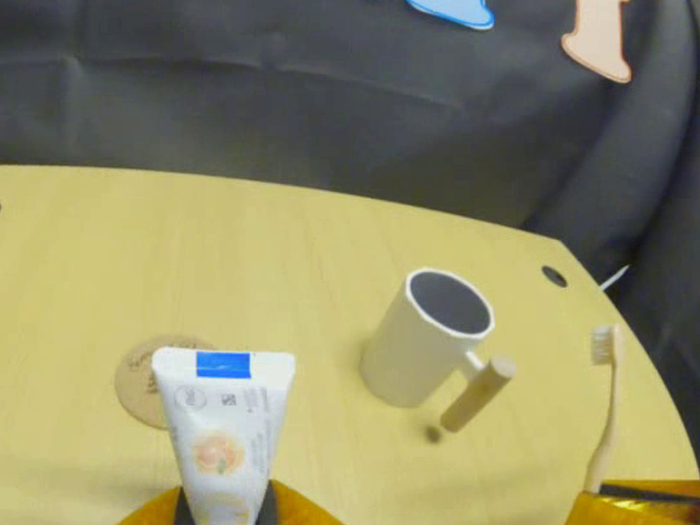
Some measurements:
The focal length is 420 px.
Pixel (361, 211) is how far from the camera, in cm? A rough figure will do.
67 centimeters.

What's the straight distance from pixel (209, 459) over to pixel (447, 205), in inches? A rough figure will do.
35 inches.

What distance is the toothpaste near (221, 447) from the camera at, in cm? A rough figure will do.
9 centimeters.

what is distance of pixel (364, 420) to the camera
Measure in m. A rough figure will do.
0.32 meters.

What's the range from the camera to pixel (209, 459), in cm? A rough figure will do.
9 centimeters.

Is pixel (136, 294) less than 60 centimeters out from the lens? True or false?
True.

